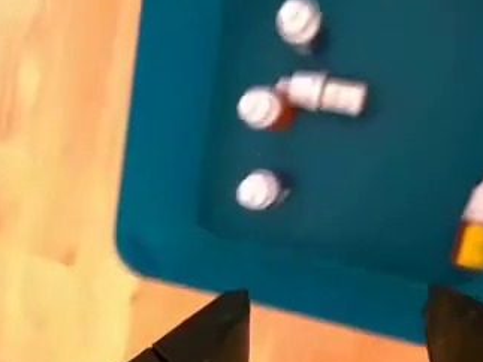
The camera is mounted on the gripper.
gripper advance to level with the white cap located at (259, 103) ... 14 centimetres
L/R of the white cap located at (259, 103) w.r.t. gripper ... left
